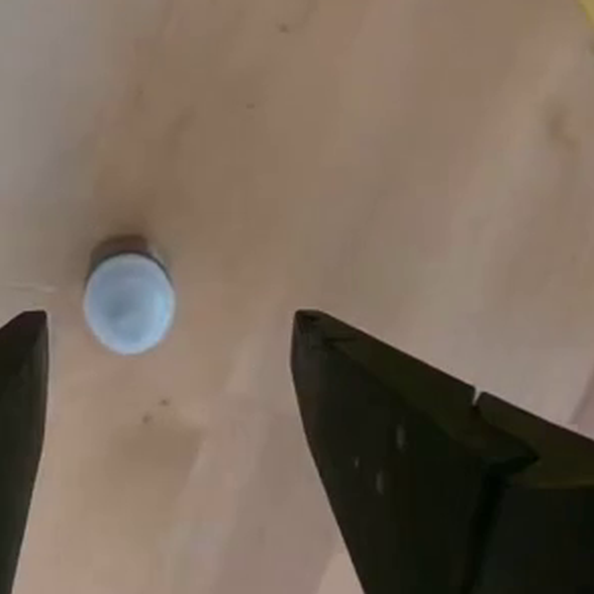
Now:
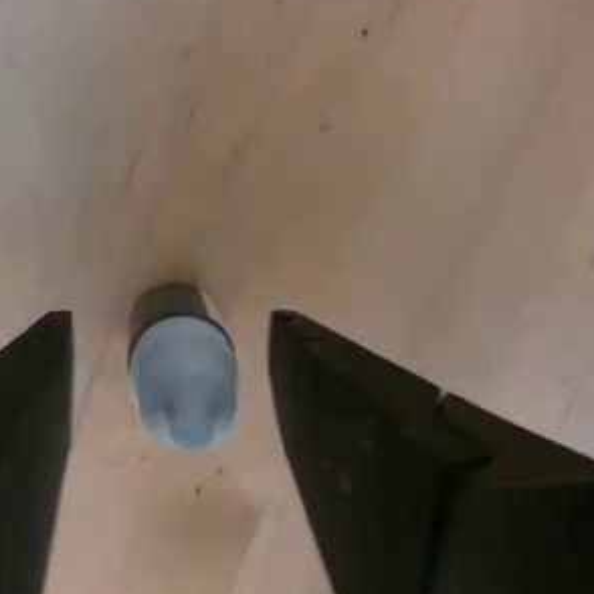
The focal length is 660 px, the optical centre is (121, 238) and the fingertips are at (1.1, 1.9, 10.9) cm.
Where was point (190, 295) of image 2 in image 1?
[137, 242]
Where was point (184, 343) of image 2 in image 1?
[129, 276]
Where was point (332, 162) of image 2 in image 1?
[256, 136]
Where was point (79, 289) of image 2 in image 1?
[43, 242]
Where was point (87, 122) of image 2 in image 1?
[54, 99]
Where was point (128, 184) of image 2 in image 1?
[87, 153]
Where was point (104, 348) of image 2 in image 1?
[65, 295]
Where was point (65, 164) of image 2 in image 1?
[34, 135]
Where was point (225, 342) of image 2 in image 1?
[163, 275]
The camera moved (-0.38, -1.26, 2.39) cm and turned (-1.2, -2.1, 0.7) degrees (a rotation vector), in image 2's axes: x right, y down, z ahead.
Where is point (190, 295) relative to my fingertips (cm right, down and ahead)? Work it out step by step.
Match in image 1: (137, 242)
Lens distortion: small
Without the rotation = (137, 242) rotated by (1.2, 2.1, -0.7) degrees = (161, 228)
Parallax in y = 228 - 295 = -67 px
Pixels from centre = 228 - 238 = -10 px
Depth = (focal length * move down - pixels from centre * move ahead) / parallax = (660 * (-1.26) - (-10) * 2.39) / (-67) = (-831.6 - (-23.9)) / (-67) = -807.7 / (-67) = 12.1 cm
Right of the camera = (x - centre x) * depth / focal length = (190 - 121) * 12.1 / 660 = 1.3 cm
Down from the camera = (y - centre y) * depth / focal length = (295 - 238) * 12.1 / 660 = 1.0 cm
Offset = (right, down, depth) - fingertips = (1.3, 1.0, 12.1) - (1.1, 1.9, 10.9) = (0.2, -0.9, 1.2) cm
Between the fingers? maybe
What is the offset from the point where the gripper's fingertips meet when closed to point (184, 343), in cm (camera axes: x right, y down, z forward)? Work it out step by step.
Match in image 1: (129, 276)
Lens distortion: small
Without the rotation = (129, 276) rotated by (1.2, 2.1, -0.7) degrees = (154, 262)
Parallax in y = 262 - 343 = -81 px
Pixels from centre = 262 - 238 = 24 px
Depth = (focal length * move down - pixels from centre * move ahead) / parallax = (660 * (-1.26) - 24 * 2.39) / (-81) = (-831.6 - 57.36) / (-81) = -888.96 / (-81) = 11.0 cm
Right of the camera = (x - centre x) * depth / focal length = (184 - 121) * 11.0 / 660 = 1.1 cm
Down from the camera = (y - centre y) * depth / focal length = (343 - 238) * 11.0 / 660 = 1.8 cm
Offset = (right, down, depth) - fingertips = (1.1, 1.8, 11.0) - (1.1, 1.9, 10.9) = (0.0, -0.1, 0.1) cm
Between the fingers? yes
